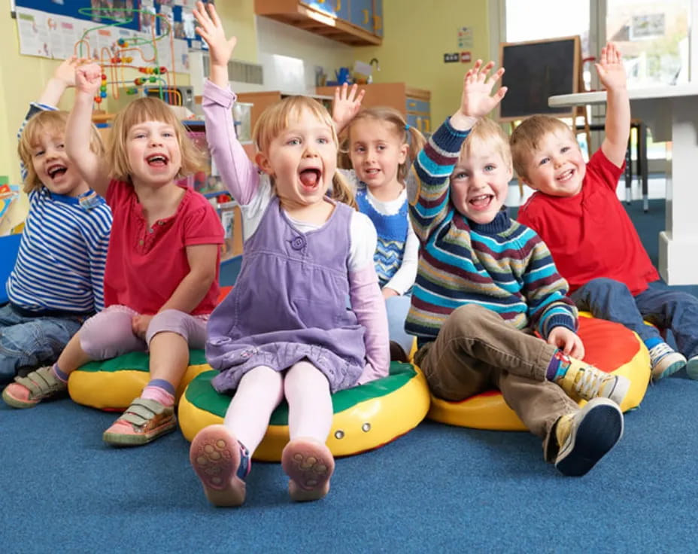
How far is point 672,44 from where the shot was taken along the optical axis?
7.09 m

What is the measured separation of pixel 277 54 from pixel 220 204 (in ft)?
6.90

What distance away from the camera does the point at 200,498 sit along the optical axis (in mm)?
1267

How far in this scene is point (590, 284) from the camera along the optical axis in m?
1.92

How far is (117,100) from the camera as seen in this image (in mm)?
3781

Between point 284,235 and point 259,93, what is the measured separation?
339 centimetres

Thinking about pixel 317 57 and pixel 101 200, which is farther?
pixel 317 57

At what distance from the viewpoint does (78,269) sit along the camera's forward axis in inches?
82.6

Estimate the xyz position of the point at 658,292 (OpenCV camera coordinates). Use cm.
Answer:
(79, 4, 198)

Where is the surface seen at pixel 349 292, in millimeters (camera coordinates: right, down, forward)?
(1, 31, 1557)

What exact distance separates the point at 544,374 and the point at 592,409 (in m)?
0.20

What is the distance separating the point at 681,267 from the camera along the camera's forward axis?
2881 mm

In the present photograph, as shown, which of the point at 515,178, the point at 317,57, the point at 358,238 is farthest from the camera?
the point at 515,178

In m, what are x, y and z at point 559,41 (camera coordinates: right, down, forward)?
(1.66, -1.85, 6.09)

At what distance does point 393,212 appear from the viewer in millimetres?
2170

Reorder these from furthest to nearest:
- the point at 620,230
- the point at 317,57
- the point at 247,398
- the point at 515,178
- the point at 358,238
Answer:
the point at 515,178, the point at 317,57, the point at 620,230, the point at 358,238, the point at 247,398

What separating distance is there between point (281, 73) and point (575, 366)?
189 inches

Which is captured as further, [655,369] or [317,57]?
[317,57]

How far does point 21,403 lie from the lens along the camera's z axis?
1.81 m

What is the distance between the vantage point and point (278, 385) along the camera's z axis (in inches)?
54.4

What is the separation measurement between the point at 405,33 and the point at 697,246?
17.2 ft

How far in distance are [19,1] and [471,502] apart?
3024 millimetres
